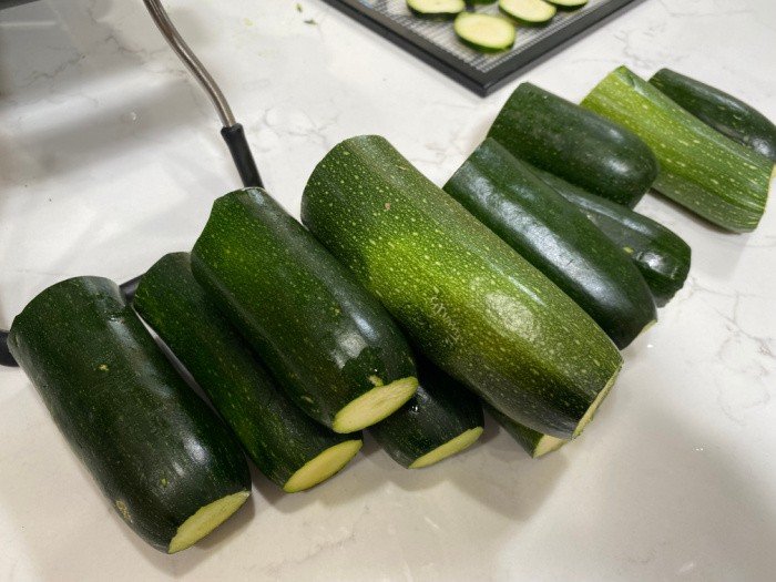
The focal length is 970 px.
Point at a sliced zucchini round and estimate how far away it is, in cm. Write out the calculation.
Pixel: (485, 31)
Edge pixels: (453, 23), (513, 39)
Span in the image = sqrt((513 - 453)^2 + (39 - 23)^2) = 62 px
True span: about 5.6 cm
Distance from the camera = focal length * true span / span in the image = 970 * 5.6 / 62 = 87.6 cm
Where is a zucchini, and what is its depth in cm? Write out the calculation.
Pixel: (459, 288)
Edge pixels: (319, 162), (594, 408)
Span in the image = sqrt((594 - 319)^2 + (408 - 162)^2) = 369 px
True span: about 20.8 cm
Distance from the camera = focal length * true span / span in the image = 970 * 20.8 / 369 = 54.7 cm
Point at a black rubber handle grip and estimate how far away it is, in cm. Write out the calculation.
Pixel: (242, 155)
Edge pixels: (230, 126), (256, 186)
Span in the image = sqrt((256 - 230)^2 + (186 - 126)^2) = 65 px
True span: about 4.9 cm
Distance from the camera = focal length * true span / span in the image = 970 * 4.9 / 65 = 73.1 cm
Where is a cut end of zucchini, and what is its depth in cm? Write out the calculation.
Pixel: (374, 405)
Edge pixels: (333, 428), (417, 381)
Span in the image = sqrt((417 - 333)^2 + (428 - 381)^2) = 96 px
True span: about 5.3 cm
Distance from the camera = focal length * true span / span in the image = 970 * 5.3 / 96 = 53.6 cm
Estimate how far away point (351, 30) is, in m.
0.933
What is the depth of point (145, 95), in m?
0.845
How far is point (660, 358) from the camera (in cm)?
65.9
